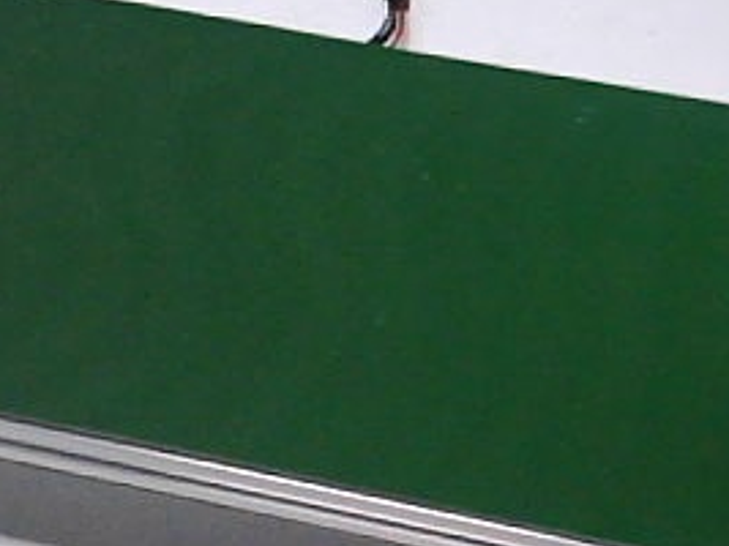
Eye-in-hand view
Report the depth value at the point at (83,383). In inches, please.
13.7 inches
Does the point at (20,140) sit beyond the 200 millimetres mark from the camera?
Yes
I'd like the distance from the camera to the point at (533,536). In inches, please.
12.1 inches
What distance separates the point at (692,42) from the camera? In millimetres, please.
500 millimetres
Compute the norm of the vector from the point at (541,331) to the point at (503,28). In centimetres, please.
20.8 centimetres
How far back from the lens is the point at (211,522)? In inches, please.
13.8 inches
